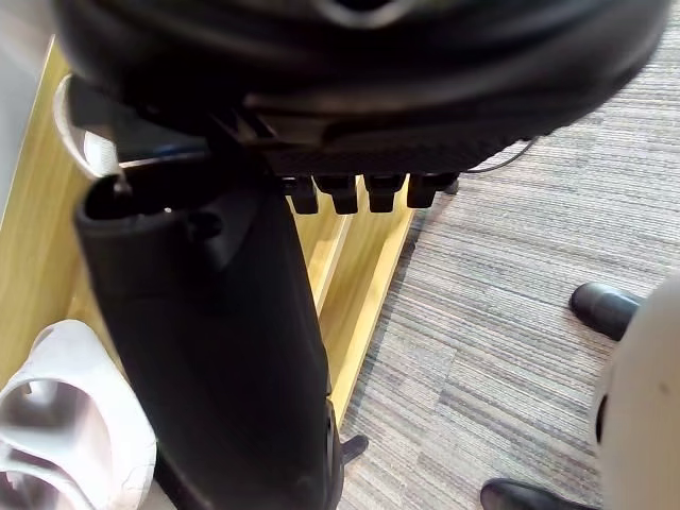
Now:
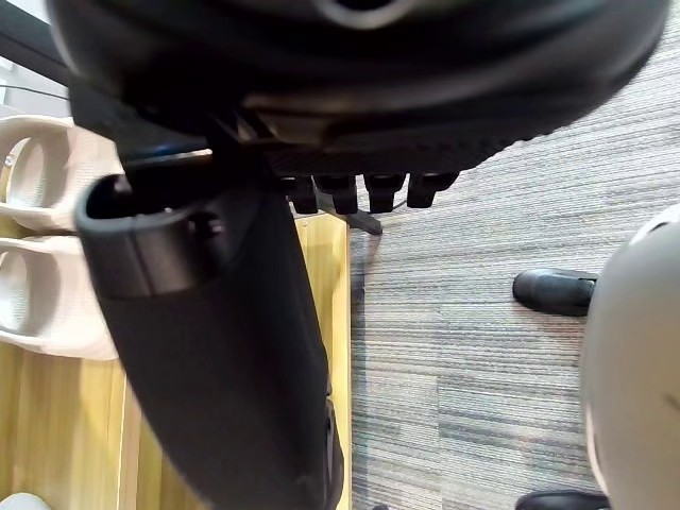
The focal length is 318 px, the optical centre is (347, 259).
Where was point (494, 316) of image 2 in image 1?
[540, 315]
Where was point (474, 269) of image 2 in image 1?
[539, 263]
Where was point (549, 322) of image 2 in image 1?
[595, 340]
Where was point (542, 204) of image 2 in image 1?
[644, 220]
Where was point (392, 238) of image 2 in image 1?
[464, 203]
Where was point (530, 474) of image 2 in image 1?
[511, 463]
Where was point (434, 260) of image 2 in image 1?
[499, 240]
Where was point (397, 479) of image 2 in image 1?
[385, 421]
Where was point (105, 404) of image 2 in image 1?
hidden
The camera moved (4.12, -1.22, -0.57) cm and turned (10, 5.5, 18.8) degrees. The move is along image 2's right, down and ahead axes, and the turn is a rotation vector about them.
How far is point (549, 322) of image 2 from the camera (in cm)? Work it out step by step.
Same point in image 1: (595, 340)
Lens distortion: small
Corrected for the turn = (595, 340) rotated by (-10, -5.5, -18.8) degrees = (578, 314)
Disparity in x = 578 - 549 = 29 px
Pixels from centre = 578 - 347 = 231 px
Depth = (focal length * move right - pixels from centre * move ahead) / disparity = (318 * 4.12 - 231 * (-0.57)) / 29 = (1310.16 - (-131.67)) / 29 = 1441.83 / 29 = 49.7 cm
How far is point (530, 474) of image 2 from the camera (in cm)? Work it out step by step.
Same point in image 1: (511, 463)
Lens distortion: small
Corrected for the turn = (511, 463) rotated by (-10, -5.5, -18.8) degrees = (560, 469)
Disparity in x = 560 - 530 = 30 px
Pixels from centre = 560 - 347 = 213 px
Depth = (focal length * move right - pixels from centre * move ahead) / disparity = (318 * 4.12 - 213 * (-0.57)) / 30 = (1310.16 - (-121.41)) / 30 = 1431.57 / 30 = 47.7 cm
